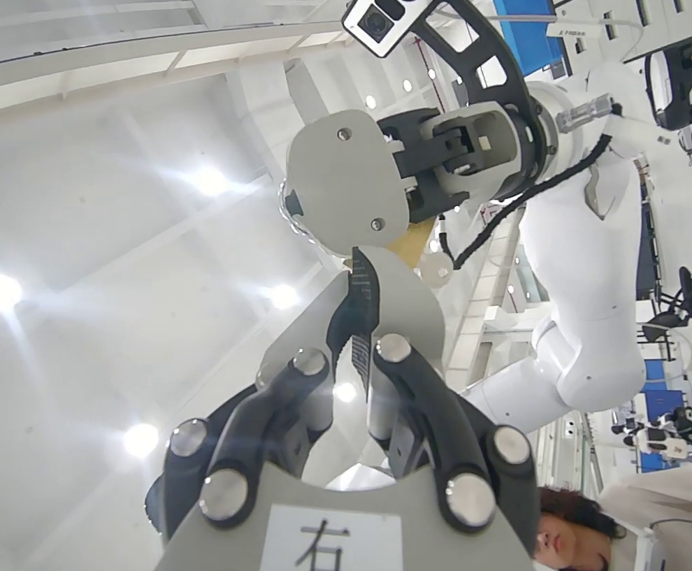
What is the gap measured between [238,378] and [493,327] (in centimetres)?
416.4

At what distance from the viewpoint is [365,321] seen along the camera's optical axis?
0.12 meters

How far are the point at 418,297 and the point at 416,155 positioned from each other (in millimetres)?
79

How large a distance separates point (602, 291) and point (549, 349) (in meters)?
0.12

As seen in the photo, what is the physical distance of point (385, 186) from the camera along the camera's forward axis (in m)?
0.14

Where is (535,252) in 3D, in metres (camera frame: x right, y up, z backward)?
(0.212, 0.036, -0.367)

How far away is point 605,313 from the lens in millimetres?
358

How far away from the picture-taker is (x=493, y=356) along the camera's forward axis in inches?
217.26

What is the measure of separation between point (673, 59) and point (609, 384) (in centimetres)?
218.1

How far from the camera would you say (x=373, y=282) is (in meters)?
0.12

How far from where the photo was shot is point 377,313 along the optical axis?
0.11 m

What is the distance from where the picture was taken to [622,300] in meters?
0.35

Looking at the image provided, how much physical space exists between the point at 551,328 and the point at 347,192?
16.81 inches

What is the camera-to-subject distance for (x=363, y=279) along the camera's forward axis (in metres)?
0.13

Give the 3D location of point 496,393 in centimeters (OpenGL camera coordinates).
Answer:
(22.5, -15.8, -49.6)

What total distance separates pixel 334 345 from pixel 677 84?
2.54 metres

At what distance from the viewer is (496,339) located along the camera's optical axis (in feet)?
18.20

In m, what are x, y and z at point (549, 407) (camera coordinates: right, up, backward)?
(0.279, -0.165, -0.456)
